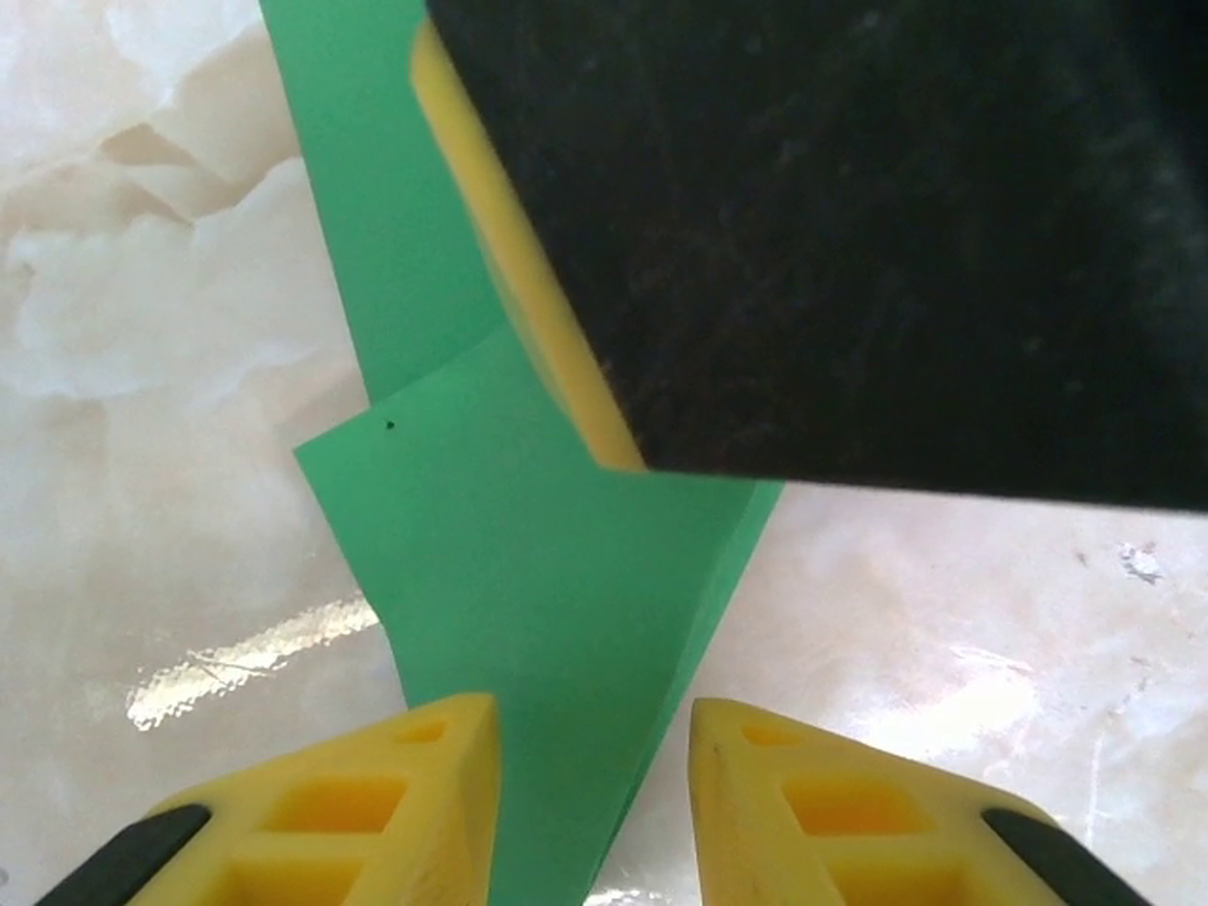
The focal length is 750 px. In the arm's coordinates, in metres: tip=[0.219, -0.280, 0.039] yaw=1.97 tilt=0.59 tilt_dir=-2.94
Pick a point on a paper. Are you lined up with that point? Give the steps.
Paper: pixel (535, 576)
Spot straight below the gripper: (575, 688)
Offset right in the image: about -0.007 m
Offset up in the image: about 0.018 m
Image right, in the arm's axes = (cos(yaw), sin(yaw)) = (cos(1.97), sin(1.97)) = (-0.389, 0.921)
Image up, in the arm's axes = (-sin(yaw), cos(yaw)) = (-0.921, -0.389)
Move = offset right * image right + offset up * image up = -0.007 * (-0.389, 0.921) + 0.018 * (-0.921, -0.389) = (-0.014, -0.013) m
New position = tip + move = (0.219, -0.280) + (-0.014, -0.013) = (0.205, -0.293) m
Length of the move = sqrt((-0.014)^2 + (-0.013)^2) = 0.019 m
Lined up (within 0.02 m)? 0.019 < 0.02, so yes
